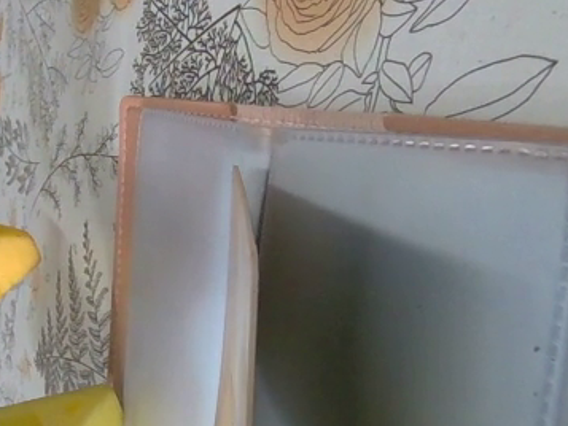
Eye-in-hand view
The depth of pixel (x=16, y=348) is 29.7 cm.
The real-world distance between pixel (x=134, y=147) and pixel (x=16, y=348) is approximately 17.6 cm.
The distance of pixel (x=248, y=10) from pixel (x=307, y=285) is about 6.6 cm.
